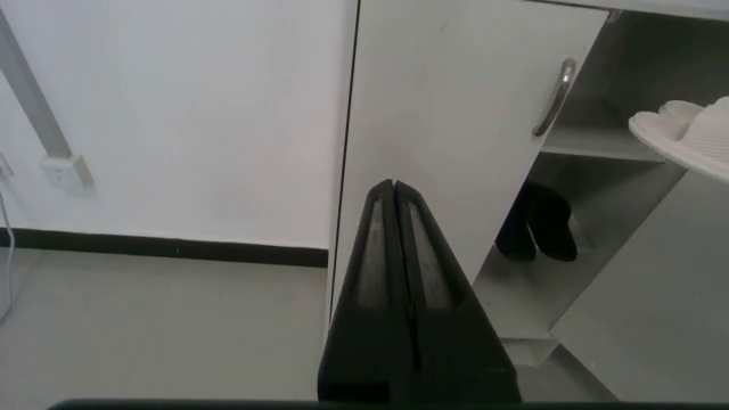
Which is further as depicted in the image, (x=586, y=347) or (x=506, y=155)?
(x=586, y=347)

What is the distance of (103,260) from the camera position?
948 mm

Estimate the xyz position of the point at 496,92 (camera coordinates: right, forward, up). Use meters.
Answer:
(0.143, 0.401, 0.127)

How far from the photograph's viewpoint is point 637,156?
1.788 ft

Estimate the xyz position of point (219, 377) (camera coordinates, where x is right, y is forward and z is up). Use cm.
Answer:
(-30.6, 79.0, -35.6)

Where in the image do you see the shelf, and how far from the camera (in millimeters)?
(592, 142), 552 millimeters

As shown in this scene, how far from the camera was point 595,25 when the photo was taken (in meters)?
0.359

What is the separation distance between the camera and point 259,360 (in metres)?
0.822

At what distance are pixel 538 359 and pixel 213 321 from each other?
764 millimetres

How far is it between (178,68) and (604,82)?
2.534ft

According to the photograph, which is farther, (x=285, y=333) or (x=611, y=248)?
(x=285, y=333)

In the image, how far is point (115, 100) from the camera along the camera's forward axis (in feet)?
2.270

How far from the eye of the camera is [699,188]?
0.496m

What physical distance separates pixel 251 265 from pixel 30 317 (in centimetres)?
49.0

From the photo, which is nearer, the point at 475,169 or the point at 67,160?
the point at 475,169

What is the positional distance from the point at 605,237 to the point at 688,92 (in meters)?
0.258

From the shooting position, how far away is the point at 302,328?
88.3 cm

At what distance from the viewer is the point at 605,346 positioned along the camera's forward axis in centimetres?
69.1
